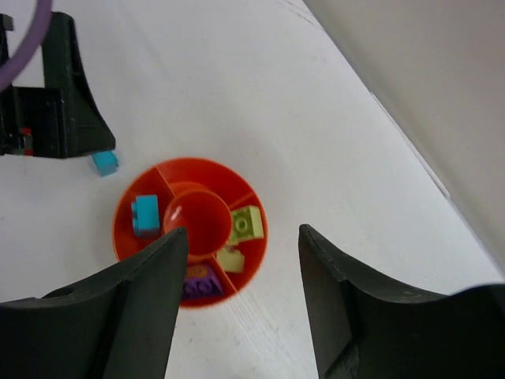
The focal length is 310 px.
Right now, the small teal brick seen at [144, 207] is 18 centimetres from the gripper tips.
